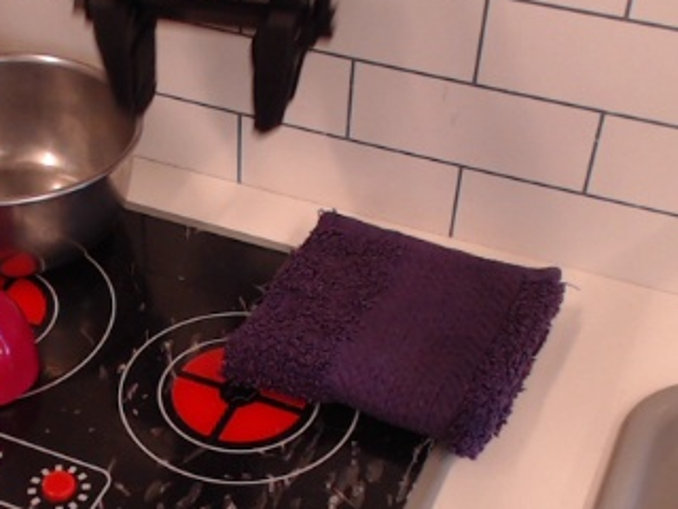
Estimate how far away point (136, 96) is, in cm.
51.8
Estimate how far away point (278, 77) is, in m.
0.487
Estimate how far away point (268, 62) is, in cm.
48.3
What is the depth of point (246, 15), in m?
0.483
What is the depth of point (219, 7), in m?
0.484
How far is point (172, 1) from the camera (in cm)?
48.8
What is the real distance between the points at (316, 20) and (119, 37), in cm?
7.6
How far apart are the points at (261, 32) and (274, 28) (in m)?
0.005
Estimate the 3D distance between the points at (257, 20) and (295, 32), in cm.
1.7
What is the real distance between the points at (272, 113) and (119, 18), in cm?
6.8
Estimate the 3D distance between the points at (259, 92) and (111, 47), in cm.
6.0
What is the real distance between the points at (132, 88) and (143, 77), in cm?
1.3
